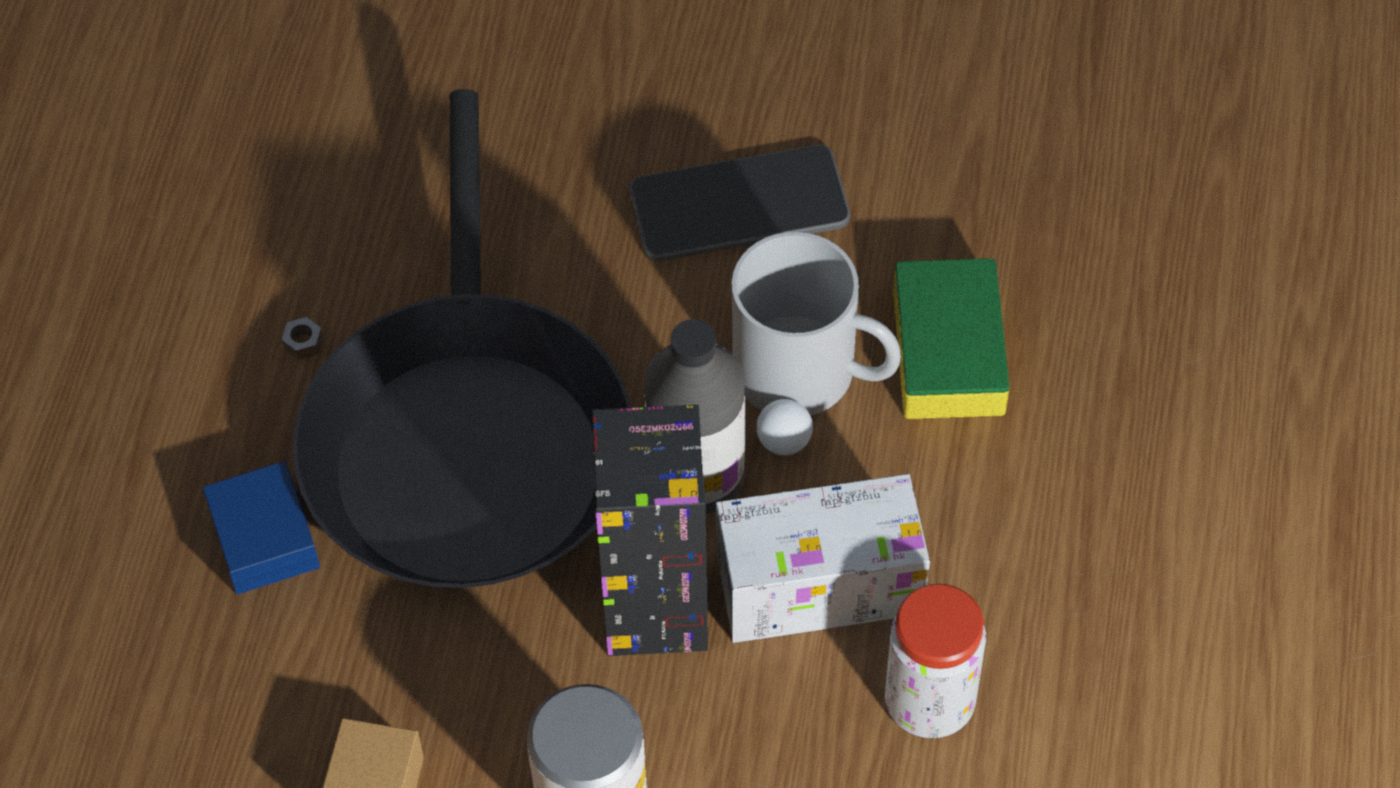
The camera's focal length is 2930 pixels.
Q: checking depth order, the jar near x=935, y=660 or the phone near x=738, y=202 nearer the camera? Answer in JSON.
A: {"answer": "jar"}
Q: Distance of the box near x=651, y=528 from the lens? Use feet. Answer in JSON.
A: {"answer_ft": 6.1}
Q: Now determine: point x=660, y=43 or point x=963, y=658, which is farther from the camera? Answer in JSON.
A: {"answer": "point x=660, y=43"}
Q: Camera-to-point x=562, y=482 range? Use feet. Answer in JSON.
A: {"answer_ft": 6.8}
